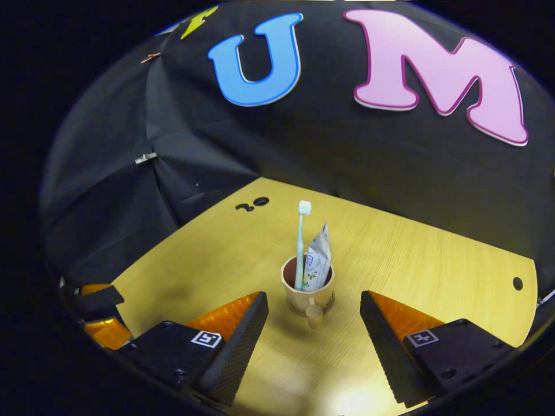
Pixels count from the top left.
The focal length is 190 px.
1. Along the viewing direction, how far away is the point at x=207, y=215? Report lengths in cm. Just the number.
60.9
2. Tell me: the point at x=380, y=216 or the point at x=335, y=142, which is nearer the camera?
point at x=335, y=142
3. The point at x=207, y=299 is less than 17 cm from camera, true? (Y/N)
N
